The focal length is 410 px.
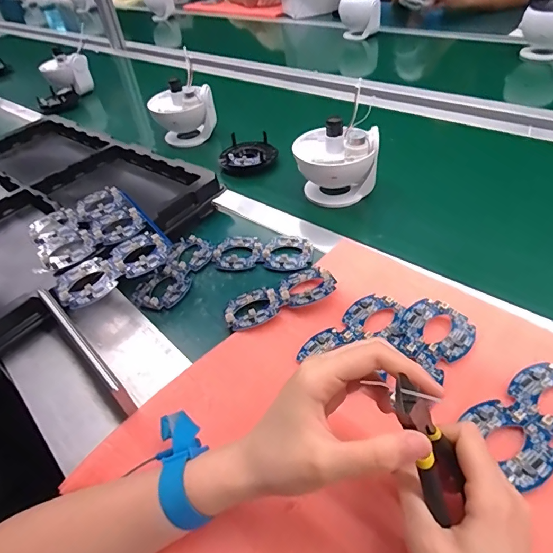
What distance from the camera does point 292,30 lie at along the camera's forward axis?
5.072 ft

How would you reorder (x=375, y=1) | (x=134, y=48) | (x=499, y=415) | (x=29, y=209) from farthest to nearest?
1. (x=134, y=48)
2. (x=375, y=1)
3. (x=29, y=209)
4. (x=499, y=415)

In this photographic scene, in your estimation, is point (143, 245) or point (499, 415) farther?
point (143, 245)

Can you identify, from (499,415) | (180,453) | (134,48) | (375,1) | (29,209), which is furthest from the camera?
(134,48)

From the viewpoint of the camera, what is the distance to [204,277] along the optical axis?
520mm

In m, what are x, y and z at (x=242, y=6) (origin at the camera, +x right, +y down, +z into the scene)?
(-0.134, -1.072, 1.627)

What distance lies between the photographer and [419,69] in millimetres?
1344

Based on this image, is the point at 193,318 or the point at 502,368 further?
the point at 193,318

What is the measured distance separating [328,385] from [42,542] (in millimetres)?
216

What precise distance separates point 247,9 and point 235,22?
10.9cm

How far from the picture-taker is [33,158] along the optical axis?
2.577 feet

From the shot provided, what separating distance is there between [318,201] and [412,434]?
1.484 feet

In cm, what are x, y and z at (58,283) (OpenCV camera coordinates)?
(-24.4, 0.7, 45.7)

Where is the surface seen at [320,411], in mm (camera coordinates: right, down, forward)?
(25, 78, 238)

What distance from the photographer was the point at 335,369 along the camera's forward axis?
0.24m

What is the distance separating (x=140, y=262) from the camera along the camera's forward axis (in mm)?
465

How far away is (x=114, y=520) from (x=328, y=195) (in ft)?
1.61

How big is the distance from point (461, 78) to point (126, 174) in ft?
4.41

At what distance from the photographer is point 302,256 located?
517 mm

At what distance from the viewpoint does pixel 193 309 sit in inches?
18.94

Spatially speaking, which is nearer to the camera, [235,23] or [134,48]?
[134,48]

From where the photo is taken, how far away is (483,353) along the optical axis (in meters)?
0.38

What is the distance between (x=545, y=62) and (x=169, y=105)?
0.89 m
